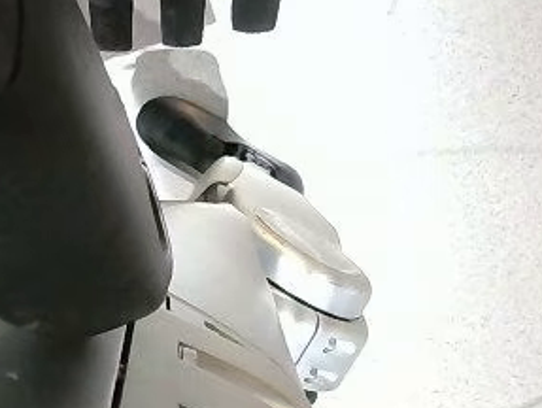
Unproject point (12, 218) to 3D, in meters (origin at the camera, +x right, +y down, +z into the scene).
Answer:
(-0.029, 0.002, 0.062)

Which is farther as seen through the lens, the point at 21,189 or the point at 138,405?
the point at 138,405

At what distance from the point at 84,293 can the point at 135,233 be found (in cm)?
1.2

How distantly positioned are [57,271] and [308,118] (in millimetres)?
574

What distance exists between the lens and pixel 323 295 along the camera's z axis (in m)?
0.300

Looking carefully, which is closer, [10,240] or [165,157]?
[10,240]

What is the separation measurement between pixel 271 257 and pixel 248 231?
0.022 m

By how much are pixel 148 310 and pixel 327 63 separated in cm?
55.9

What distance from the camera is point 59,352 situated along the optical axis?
3.50 inches

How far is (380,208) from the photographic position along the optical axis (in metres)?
0.657

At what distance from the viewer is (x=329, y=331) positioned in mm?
301

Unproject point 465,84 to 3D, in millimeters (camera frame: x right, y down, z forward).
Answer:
(195, -126, 638)

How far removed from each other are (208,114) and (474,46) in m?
0.278

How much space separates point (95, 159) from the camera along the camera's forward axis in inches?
2.48

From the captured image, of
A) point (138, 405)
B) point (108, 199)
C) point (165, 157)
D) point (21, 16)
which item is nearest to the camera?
point (21, 16)

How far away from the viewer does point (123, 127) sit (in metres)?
0.070

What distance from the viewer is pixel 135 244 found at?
0.079m

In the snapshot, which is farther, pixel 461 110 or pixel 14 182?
pixel 461 110

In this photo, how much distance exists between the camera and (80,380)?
0.289 ft

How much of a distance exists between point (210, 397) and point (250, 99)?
52.4cm

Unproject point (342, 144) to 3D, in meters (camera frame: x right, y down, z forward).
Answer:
(0.075, -0.065, 0.642)

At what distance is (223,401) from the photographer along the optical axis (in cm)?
12.5

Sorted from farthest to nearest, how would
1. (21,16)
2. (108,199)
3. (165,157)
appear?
(165,157) > (108,199) > (21,16)
